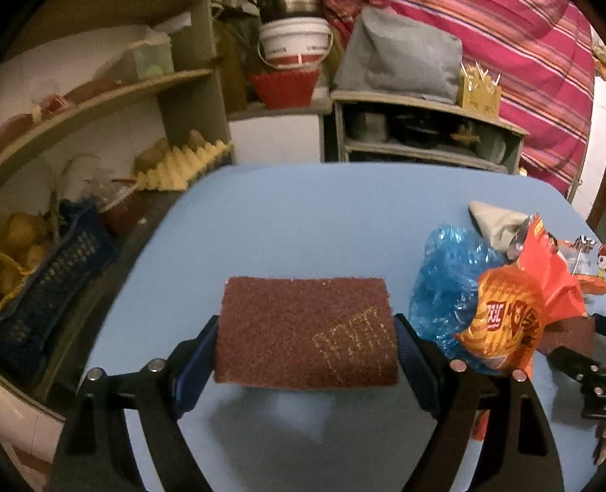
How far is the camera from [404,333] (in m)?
0.092

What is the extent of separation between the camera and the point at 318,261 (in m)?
0.207

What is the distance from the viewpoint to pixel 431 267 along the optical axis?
0.511ft

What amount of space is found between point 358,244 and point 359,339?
13.0 cm

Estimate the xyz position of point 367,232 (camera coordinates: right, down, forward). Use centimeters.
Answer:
(6.3, -1.3, 22.8)

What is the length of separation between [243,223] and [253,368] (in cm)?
18.9

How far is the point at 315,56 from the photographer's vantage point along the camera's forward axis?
2.415ft

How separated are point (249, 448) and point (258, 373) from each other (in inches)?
2.58

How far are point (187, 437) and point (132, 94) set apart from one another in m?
0.624

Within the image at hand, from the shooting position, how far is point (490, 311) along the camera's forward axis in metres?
0.087

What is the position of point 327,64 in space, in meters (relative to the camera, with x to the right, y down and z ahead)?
(0.102, -0.771, 0.809)

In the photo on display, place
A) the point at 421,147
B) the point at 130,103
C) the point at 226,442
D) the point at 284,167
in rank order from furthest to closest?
the point at 421,147, the point at 130,103, the point at 284,167, the point at 226,442

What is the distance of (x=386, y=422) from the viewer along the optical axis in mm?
106

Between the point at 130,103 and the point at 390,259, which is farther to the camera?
the point at 130,103

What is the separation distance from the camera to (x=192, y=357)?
75 millimetres

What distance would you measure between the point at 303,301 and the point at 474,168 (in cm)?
99.9

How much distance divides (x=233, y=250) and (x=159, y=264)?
3.42 inches

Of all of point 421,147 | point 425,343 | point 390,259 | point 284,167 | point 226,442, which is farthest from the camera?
point 421,147

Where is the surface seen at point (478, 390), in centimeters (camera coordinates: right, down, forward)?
(5.5, 4.5, 5.0)

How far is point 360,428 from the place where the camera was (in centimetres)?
10.6

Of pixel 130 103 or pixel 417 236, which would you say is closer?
pixel 417 236

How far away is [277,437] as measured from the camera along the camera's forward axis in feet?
0.347

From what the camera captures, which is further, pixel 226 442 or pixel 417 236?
pixel 417 236
